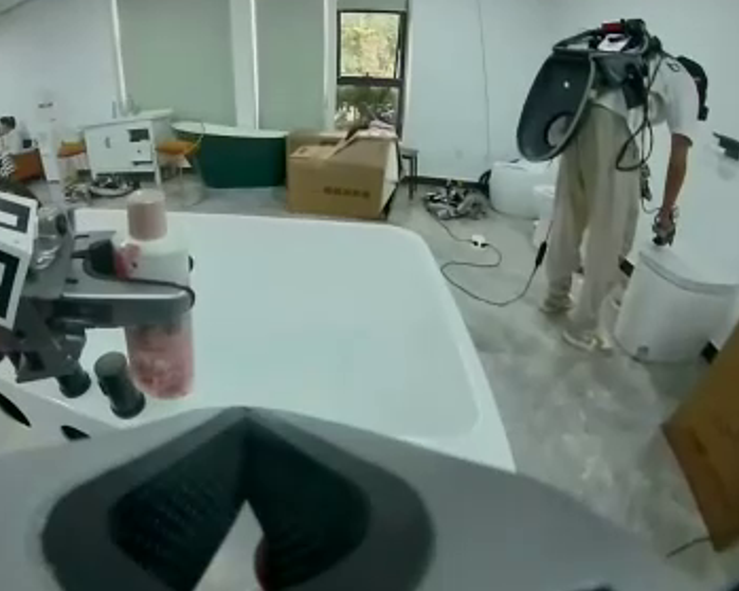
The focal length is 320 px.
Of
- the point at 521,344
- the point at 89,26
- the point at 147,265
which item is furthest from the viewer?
the point at 89,26

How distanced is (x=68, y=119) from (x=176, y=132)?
6.273ft

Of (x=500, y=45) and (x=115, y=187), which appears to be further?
(x=500, y=45)

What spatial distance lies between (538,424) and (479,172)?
116.71 inches

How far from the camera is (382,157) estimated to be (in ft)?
7.04

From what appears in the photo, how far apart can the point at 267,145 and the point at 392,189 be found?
4.217 ft

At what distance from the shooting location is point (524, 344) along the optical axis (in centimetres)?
148.9

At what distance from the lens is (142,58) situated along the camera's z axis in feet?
7.72

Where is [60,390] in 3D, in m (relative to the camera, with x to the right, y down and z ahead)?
(-0.407, 0.152, 0.302)

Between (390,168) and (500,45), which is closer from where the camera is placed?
(390,168)

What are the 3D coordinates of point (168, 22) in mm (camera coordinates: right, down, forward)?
(-1921, -2947, 2206)

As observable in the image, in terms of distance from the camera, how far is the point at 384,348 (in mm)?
610

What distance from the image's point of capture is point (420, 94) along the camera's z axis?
118.20 inches

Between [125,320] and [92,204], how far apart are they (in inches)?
125.43

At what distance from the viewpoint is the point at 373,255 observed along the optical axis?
0.85m

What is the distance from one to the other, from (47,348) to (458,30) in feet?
12.50

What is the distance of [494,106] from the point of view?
10.132 ft

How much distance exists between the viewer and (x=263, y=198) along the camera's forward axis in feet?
8.60

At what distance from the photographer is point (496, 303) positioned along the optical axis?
171.3cm

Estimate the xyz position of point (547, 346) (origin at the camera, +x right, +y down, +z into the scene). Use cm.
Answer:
(81.7, 23.7, 149.5)

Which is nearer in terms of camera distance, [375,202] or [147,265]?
[147,265]

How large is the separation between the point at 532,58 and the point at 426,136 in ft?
4.58

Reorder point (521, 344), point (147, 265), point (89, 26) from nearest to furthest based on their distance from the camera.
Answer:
point (147, 265) < point (521, 344) < point (89, 26)
